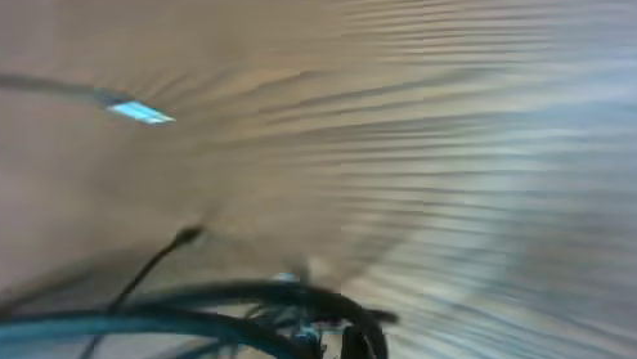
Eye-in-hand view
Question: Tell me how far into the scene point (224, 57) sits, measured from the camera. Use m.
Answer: About 0.323 meters.

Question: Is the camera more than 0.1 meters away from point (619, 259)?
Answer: Yes.

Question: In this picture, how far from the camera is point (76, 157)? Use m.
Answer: About 0.437 meters.

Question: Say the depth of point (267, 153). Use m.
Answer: About 0.299 meters.

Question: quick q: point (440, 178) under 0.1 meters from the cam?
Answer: No.

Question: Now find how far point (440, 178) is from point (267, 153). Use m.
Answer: About 0.126 meters.

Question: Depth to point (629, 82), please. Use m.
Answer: About 0.184 meters.

